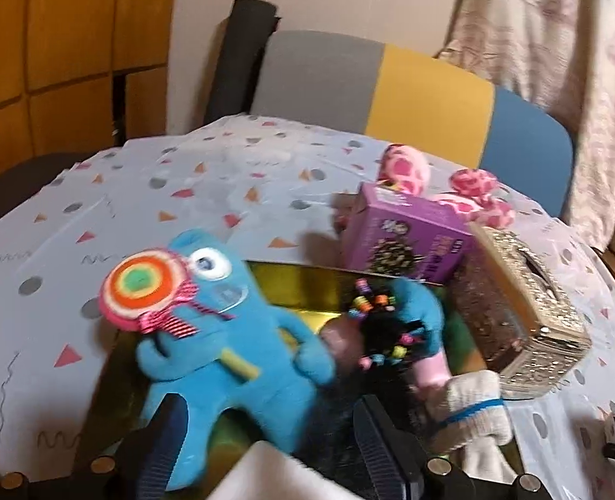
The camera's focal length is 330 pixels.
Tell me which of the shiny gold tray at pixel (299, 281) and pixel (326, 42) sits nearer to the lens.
the shiny gold tray at pixel (299, 281)
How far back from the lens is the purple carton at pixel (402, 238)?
0.317 m
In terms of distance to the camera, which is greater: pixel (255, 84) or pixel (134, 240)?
pixel (255, 84)
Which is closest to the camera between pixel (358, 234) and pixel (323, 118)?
pixel (358, 234)
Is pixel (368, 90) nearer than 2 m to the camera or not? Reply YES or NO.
YES
